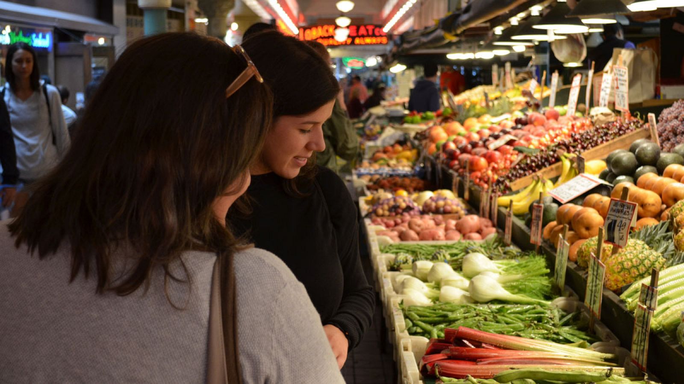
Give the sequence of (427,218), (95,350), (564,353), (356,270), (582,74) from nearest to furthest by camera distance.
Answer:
1. (95,350)
2. (356,270)
3. (564,353)
4. (427,218)
5. (582,74)

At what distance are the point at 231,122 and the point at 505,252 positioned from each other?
352 cm

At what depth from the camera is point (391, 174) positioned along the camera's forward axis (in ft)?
28.0

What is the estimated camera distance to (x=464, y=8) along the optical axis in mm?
7066

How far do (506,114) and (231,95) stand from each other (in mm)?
7916

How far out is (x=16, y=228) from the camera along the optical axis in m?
1.12

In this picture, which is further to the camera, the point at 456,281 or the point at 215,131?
the point at 456,281

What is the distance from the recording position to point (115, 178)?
1.07m

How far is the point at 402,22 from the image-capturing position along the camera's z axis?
85.0 feet

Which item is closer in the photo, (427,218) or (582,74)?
(427,218)

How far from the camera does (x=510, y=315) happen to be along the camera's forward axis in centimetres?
327

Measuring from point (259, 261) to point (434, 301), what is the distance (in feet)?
9.50

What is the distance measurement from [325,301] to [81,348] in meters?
1.05

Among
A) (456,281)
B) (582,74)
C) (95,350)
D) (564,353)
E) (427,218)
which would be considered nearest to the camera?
(95,350)

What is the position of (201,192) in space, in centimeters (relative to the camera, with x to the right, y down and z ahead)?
(-21, 0, 110)

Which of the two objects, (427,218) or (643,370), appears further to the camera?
(427,218)

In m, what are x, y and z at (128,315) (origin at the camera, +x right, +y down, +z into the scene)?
(-0.30, 0.17, 1.03)

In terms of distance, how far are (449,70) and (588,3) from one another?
552 inches

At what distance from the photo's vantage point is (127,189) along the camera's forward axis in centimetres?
106

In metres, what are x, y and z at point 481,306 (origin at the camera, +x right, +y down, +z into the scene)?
(0.65, 0.54, 3.46)

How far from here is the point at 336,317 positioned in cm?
203

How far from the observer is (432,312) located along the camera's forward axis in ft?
11.3

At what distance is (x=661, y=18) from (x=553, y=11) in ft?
5.97
